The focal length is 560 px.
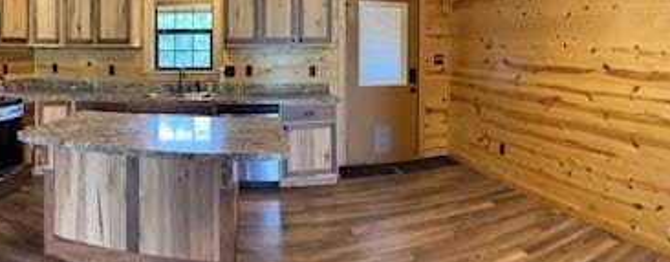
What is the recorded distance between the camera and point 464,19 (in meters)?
6.16

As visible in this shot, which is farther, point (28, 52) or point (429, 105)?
point (429, 105)

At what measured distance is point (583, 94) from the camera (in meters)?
4.50

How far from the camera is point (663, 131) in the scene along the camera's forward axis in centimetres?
387

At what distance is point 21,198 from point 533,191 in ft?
13.8

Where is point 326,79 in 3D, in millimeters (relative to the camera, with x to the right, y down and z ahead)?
(-103, -518, 5736)

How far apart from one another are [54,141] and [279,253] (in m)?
1.48

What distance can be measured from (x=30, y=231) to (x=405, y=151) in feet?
13.1

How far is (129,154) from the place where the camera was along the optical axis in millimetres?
2511

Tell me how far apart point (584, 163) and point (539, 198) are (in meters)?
0.56

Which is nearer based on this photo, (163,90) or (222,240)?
(222,240)

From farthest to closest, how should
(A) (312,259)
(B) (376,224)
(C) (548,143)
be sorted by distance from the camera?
(C) (548,143)
(B) (376,224)
(A) (312,259)

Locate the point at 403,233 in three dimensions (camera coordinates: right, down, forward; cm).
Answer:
(43, 68, 392)

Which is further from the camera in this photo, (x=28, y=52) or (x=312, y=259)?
(x=28, y=52)

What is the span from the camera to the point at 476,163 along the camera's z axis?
6010mm

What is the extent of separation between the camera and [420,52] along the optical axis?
6.28m

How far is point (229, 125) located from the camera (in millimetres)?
3270

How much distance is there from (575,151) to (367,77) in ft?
7.03

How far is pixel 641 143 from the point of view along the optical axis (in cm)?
402

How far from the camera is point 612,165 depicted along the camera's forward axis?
14.0ft

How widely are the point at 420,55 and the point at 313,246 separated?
327cm

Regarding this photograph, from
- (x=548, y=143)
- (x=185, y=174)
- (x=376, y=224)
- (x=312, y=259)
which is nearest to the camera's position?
(x=185, y=174)

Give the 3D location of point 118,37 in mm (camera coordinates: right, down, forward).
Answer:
(-2074, -893, 5103)
